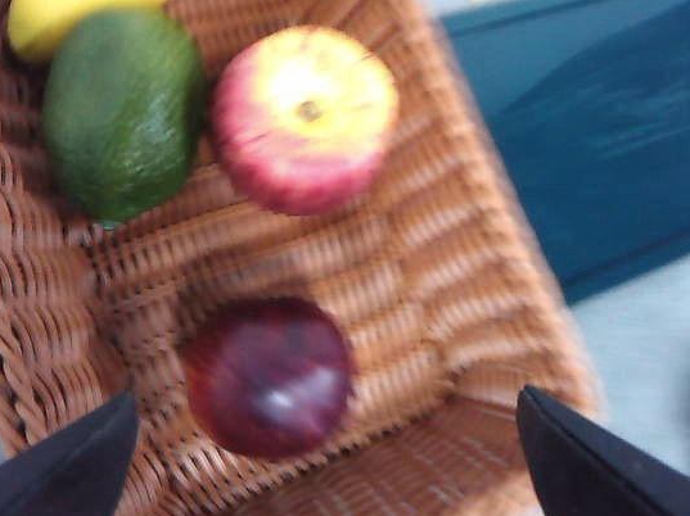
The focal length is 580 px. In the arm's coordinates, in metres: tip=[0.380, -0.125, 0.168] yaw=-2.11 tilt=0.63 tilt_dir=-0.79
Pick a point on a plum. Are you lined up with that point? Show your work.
Plum: at (271, 374)
Going straight down, the gripper lands at: (294, 410)
Offset right in the image ≈ -0.008 m
Offset up in the image ≈ 0.012 m
Image right, in the arm's axes = (cos(yaw), sin(yaw)) = (cos(-2.11), sin(-2.11)) = (-0.513, -0.858)
Image up, in the arm's axes = (-sin(yaw), cos(yaw)) = (0.858, -0.513)
Move = offset right × image right + offset up × image up = -0.008 × (-0.513, -0.858) + 0.012 × (0.858, -0.513) = (0.014, 0.001) m
Target = tip + move = (0.380, -0.125) + (0.014, 0.001) = (0.394, -0.124) m
Length of the move = √(0.014² + 0.001²) = 0.014 m
Lined up (within 0.02 m)? 0.014 < 0.02, so yes
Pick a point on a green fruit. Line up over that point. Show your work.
Green fruit: at (121, 112)
Going straight down, the gripper lands at: (294, 410)
Offset right in the image ≈ -0.062 m
Offset up in the image ≈ 0.102 m
Image right, in the arm's axes = (cos(yaw), sin(yaw)) = (cos(-2.11), sin(-2.11)) = (-0.513, -0.858)
Image up, in the arm's axes = (-sin(yaw), cos(yaw)) = (0.858, -0.513)
Move = offset right × image right + offset up × image up = -0.062 × (-0.513, -0.858) + 0.102 × (0.858, -0.513) = (0.119, 0.001) m
Target = tip + move = (0.380, -0.125) + (0.119, 0.001) = (0.499, -0.124) m
Length of the move = √(0.119² + 0.001²) = 0.119 m
Already lined up (within 0.02 m)? 0.119 ≥ 0.02, so no
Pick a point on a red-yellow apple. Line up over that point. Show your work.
Red-yellow apple: at (305, 117)
Going straight down, the gripper lands at: (294, 410)
Offset right in the image ≈ 0.001 m
Offset up in the image ≈ 0.101 m
Image right, in the arm's axes = (cos(yaw), sin(yaw)) = (cos(-2.11), sin(-2.11)) = (-0.513, -0.858)
Image up, in the arm's axes = (-sin(yaw), cos(yaw)) = (0.858, -0.513)
Move = offset right × image right + offset up × image up = 0.001 × (-0.513, -0.858) + 0.101 × (0.858, -0.513) = (0.086, -0.053) m
Target = tip + move = (0.380, -0.125) + (0.086, -0.053) = (0.466, -0.178) m
Length of the move = √(0.086² + (-0.053)²) = 0.101 m
Already lined up (within 0.02 m)? 0.101 ≥ 0.02, so no
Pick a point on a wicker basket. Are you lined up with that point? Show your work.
Wicker basket: at (449, 280)
Going straight down, the gripper lands at: (294, 410)
Offset right in the image ≈ 0.071 m
Offset up in the image ≈ 0.055 m
Image right, in the arm's axes = (cos(yaw), sin(yaw)) = (cos(-2.11), sin(-2.11)) = (-0.513, -0.858)
Image up, in the arm's axes = (-sin(yaw), cos(yaw)) = (0.858, -0.513)
Move = offset right × image right + offset up × image up = 0.071 × (-0.513, -0.858) + 0.055 × (0.858, -0.513) = (0.011, -0.089) m
Target = tip + move = (0.380, -0.125) + (0.011, -0.089) = (0.391, -0.214) m
Length of the move = √(0.011² + (-0.089)²) = 0.090 m
Lined up (within 0.02 m)? 0.090 ≥ 0.02, so no
